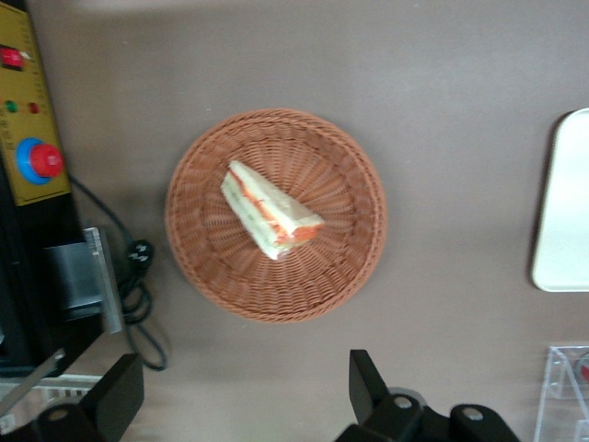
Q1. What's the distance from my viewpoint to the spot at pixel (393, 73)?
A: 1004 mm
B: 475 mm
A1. B

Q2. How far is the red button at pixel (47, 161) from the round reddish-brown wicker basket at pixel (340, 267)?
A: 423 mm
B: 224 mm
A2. A

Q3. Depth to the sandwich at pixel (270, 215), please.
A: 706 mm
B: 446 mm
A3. B

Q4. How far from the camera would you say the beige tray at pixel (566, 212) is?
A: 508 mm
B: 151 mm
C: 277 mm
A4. A

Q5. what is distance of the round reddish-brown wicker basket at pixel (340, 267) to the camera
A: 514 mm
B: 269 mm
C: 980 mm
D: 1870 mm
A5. A

